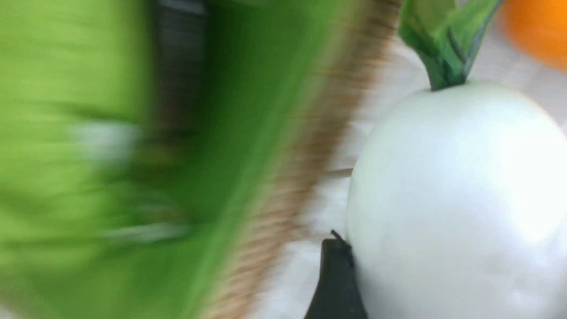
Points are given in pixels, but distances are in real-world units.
spatial distance point (x=551, y=57) to point (x=532, y=61)	10 mm
point (x=551, y=57) range from camera	224 mm
point (x=529, y=63) → point (x=304, y=276) length	191 mm
Euclidean distance point (x=487, y=213) to point (x=501, y=32)	177 mm
less depth (point (x=304, y=276) vs point (x=532, y=61))	point (x=532, y=61)
nearest pick (point (x=517, y=26), point (x=487, y=213))	point (x=487, y=213)
camera range to point (x=501, y=32)	232 mm
lens-to-point (x=529, y=63) distance	234 mm
